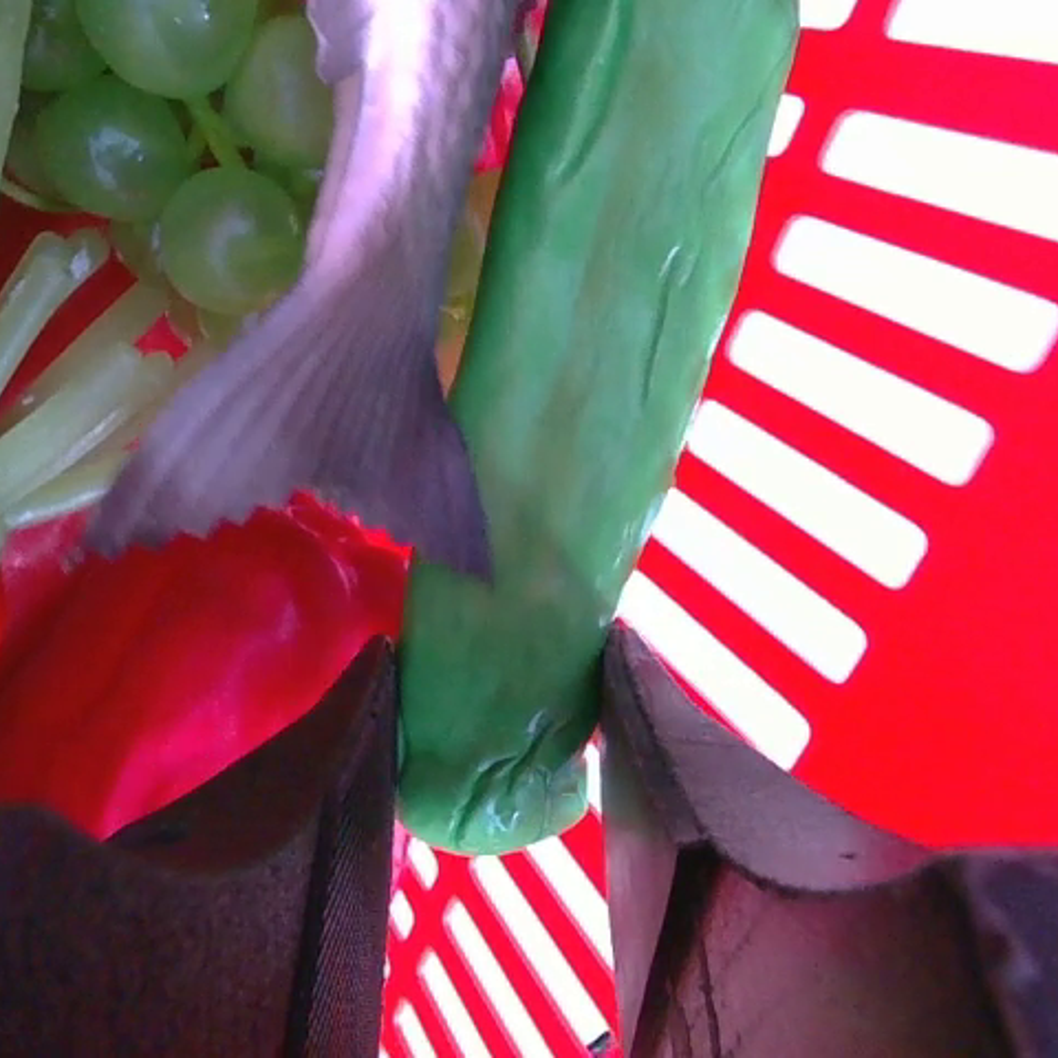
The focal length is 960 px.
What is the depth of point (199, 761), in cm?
14.2
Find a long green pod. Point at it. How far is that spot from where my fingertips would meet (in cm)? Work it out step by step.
Where the fingertips would meet: pixel (507, 653), depth ≈ 14.9 cm
Long green pod: pixel (624, 210), depth ≈ 10.3 cm
Forward = object depth − fingertip depth = 10.3 − 14.9 = -4.6 cm
Right of the fingertips ≈ 1.3 cm
Down from the fingertips ≈ -5.4 cm
Total distance = √(forward² + right² + down²) = √((-4.6)² + 1.3² + (-5.4)²) = 7.2 cm
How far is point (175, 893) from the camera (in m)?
0.039
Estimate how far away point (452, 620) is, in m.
0.121
